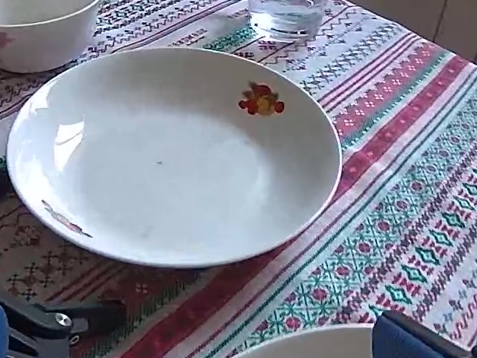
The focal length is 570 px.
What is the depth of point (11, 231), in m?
0.295
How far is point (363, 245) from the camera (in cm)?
29.7
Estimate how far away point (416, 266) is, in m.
0.287
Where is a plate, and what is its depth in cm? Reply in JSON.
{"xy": [150, 156], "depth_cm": 34.1}
